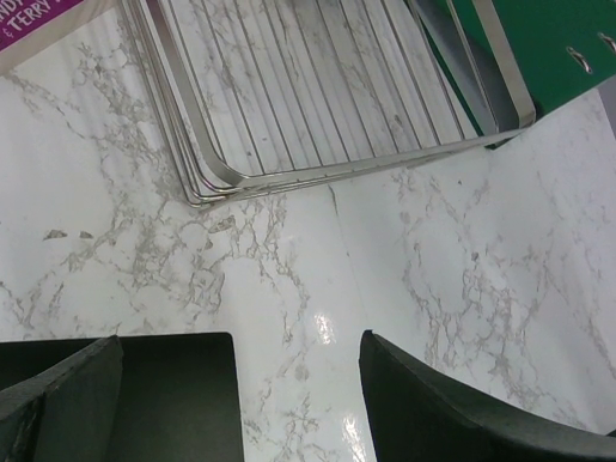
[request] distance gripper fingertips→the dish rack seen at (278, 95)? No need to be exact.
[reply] 13 inches.
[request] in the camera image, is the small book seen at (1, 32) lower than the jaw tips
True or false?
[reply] False.
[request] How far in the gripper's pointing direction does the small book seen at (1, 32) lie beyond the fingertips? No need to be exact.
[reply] 10 inches.
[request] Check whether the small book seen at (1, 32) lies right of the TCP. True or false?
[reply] False.
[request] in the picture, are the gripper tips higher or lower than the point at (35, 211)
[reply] Lower.
